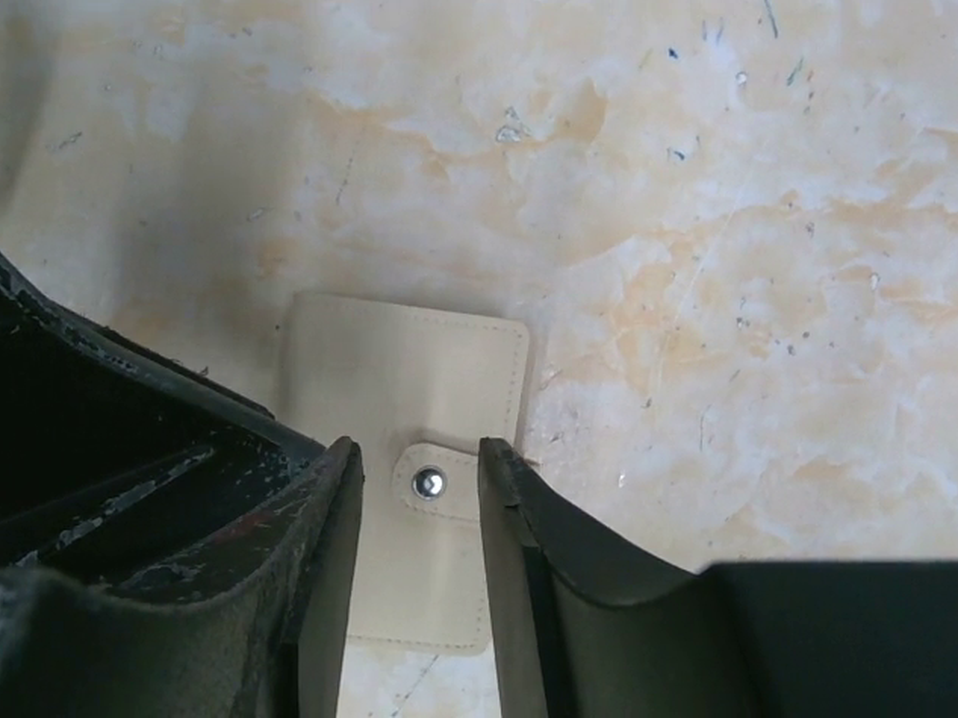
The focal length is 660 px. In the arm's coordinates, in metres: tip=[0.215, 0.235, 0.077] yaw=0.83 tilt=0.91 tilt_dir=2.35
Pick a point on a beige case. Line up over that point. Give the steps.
Beige case: at (400, 373)
Spot straight below the gripper: (410, 428)
Offset right in the image ≈ -0.004 m
Offset up in the image ≈ 0.018 m
Image right, in the arm's axes = (cos(yaw), sin(yaw)) = (cos(0.83), sin(0.83)) = (0.675, 0.738)
Image up, in the arm's axes = (-sin(yaw), cos(yaw)) = (-0.738, 0.675)
Move = offset right × image right + offset up × image up = -0.004 × (0.675, 0.738) + 0.018 × (-0.738, 0.675) = (-0.016, 0.009) m
Target = tip + move = (0.215, 0.235) + (-0.016, 0.009) = (0.199, 0.244) m
Length of the move = √((-0.016)² + 0.009²) = 0.018 m
Lined up to begin with (within 0.02 m)? 0.018 < 0.02, so yes
